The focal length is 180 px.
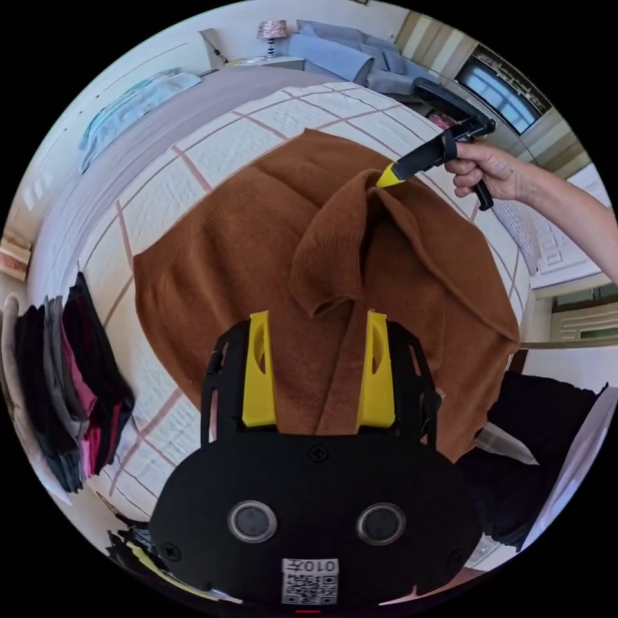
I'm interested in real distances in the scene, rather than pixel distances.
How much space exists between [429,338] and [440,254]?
13.6 cm

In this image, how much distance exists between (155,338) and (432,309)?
390mm

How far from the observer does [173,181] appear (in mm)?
232

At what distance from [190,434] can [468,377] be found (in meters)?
0.456

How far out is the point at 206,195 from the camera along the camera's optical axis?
0.230 meters

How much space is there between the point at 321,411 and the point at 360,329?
0.112 meters

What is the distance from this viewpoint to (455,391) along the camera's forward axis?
225 mm

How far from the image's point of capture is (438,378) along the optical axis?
0.221 meters

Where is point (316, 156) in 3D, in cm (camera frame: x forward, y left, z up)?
(24.6, -0.9, 27.8)

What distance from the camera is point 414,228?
23.1 centimetres

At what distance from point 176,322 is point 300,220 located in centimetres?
21.2

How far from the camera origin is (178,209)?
22.8 cm

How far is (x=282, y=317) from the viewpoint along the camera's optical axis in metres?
0.211

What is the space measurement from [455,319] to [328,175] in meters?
0.305

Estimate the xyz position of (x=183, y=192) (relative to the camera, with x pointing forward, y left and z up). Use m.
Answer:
(0.232, 0.229, 0.220)

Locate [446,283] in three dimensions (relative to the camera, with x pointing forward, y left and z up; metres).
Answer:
(0.232, -0.209, 0.049)

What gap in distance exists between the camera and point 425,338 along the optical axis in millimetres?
220

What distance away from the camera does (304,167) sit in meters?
0.238
